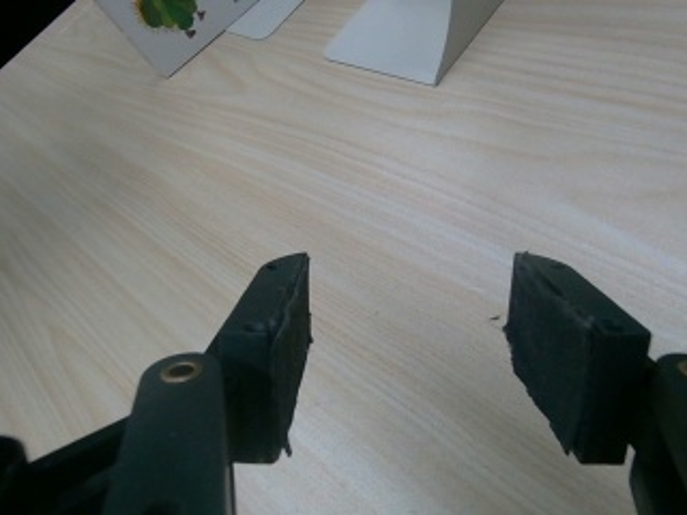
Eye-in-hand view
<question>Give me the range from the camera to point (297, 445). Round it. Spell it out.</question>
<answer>seventeen centimetres</answer>
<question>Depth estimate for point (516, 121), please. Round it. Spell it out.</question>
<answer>twenty centimetres</answer>
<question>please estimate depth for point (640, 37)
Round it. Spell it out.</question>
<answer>twenty centimetres</answer>
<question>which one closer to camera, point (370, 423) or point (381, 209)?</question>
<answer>point (370, 423)</answer>
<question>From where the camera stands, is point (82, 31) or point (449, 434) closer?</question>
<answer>point (449, 434)</answer>
